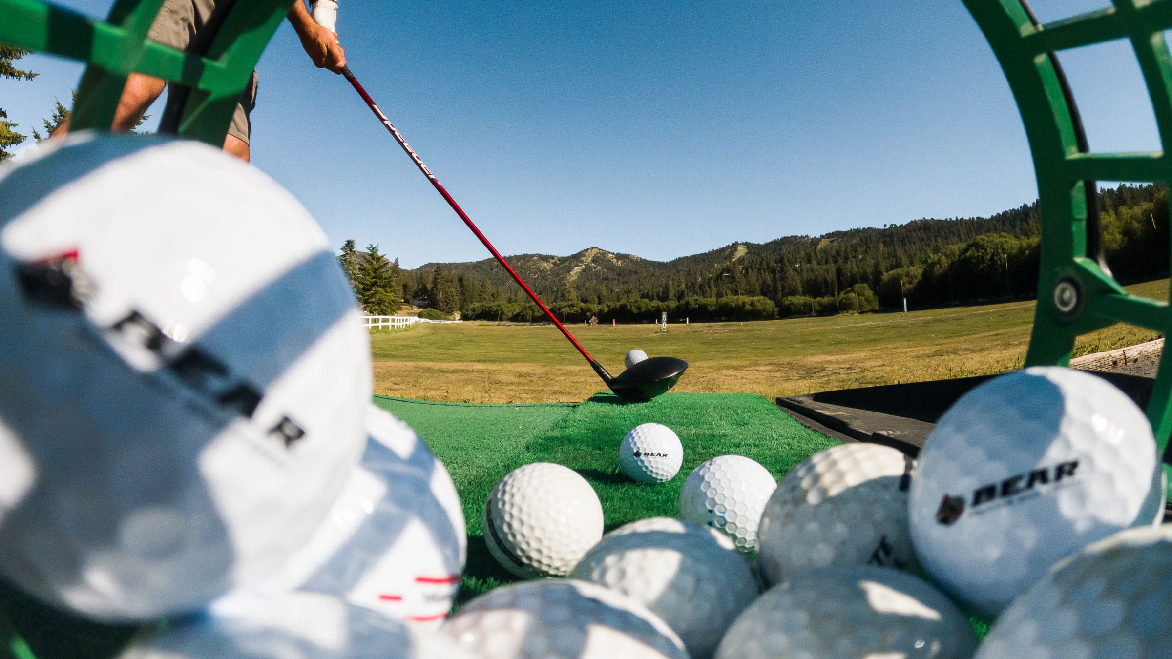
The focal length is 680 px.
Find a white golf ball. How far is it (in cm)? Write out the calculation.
Location: (1026, 480)
Edge pixels: (923, 564), (1126, 398)
Size in the image = sqrt((1126 - 923)**2 + (564 - 398)**2) = 262 px
Actual size ~ 4.2 cm
Depth = focal length * actual size / size in the image = 680 * 4.2 / 262 = 10.9 cm
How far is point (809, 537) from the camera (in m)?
0.122
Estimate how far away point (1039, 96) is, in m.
0.119
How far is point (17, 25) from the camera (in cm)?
8.5
